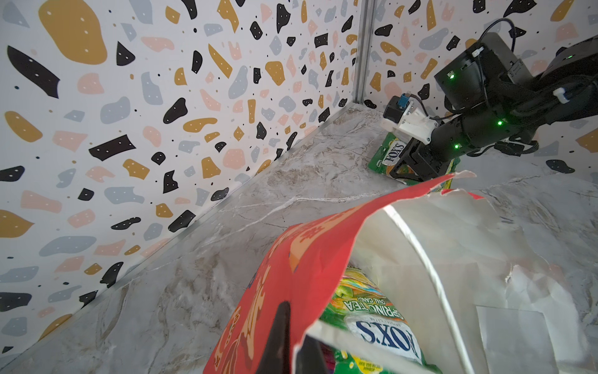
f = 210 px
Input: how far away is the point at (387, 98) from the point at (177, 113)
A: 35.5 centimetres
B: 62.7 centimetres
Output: B
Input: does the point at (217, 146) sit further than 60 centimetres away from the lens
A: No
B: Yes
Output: A
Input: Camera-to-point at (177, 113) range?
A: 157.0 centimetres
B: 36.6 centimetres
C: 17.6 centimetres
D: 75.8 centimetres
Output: B
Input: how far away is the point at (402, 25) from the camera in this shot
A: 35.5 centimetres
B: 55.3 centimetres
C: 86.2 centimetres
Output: B
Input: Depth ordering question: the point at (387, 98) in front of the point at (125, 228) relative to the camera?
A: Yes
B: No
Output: B
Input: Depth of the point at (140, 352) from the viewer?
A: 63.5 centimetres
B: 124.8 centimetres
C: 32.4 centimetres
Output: C
